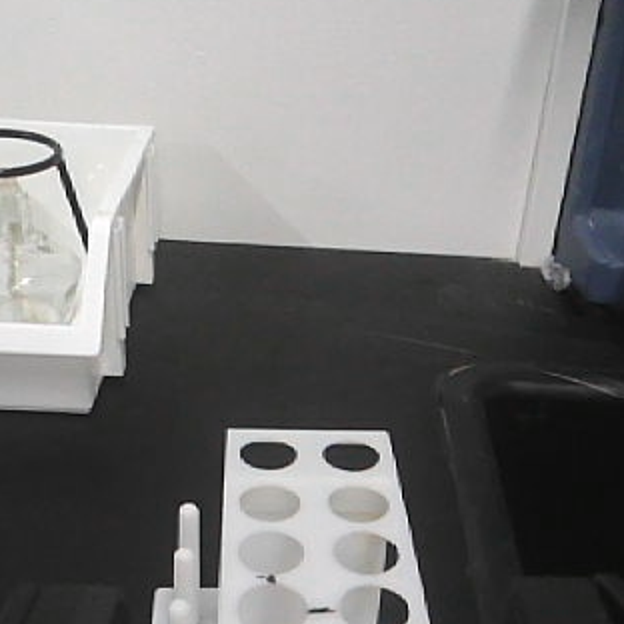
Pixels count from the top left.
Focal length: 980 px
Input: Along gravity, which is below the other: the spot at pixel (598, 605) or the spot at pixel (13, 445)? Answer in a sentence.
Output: Of the spot at pixel (598, 605) and the spot at pixel (13, 445), the spot at pixel (13, 445) is lower.
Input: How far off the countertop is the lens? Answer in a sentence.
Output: The lens's height over the countertop is 32.7 centimetres.
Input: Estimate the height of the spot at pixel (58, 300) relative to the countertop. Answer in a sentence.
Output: Relative to the countertop, the height of the spot at pixel (58, 300) is 3.4 centimetres.
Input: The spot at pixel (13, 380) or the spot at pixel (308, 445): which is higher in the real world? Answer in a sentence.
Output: The one that's higher is the spot at pixel (308, 445).
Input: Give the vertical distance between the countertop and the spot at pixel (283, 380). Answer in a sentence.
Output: Measured up from the countertop, the spot at pixel (283, 380) is at 0.0 centimetres.
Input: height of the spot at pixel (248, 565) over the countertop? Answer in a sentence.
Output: Measured up from the countertop, the spot at pixel (248, 565) is at 9.6 centimetres.
